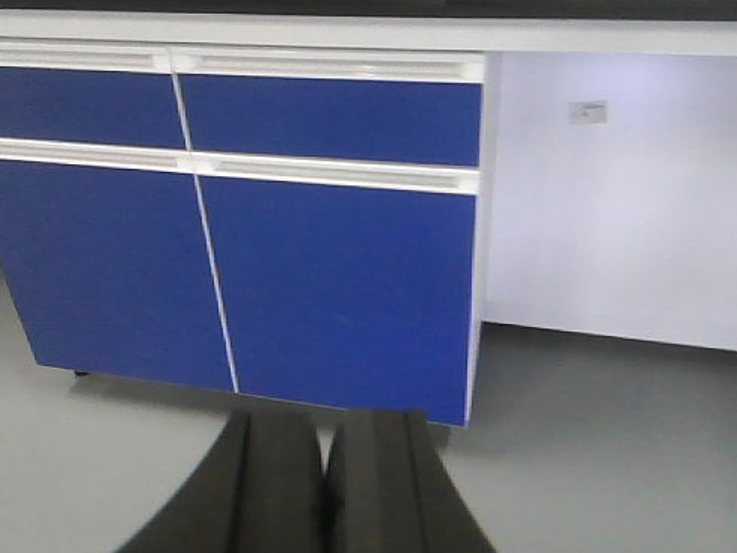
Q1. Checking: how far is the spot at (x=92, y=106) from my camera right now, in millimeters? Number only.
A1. 999

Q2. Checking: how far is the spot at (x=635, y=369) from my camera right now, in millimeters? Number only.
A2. 1414

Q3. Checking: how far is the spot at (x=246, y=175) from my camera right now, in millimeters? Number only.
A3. 966

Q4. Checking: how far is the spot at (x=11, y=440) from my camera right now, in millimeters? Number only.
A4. 1396

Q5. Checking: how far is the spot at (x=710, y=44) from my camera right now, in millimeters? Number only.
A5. 818

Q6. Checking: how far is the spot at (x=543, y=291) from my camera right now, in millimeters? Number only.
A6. 1293

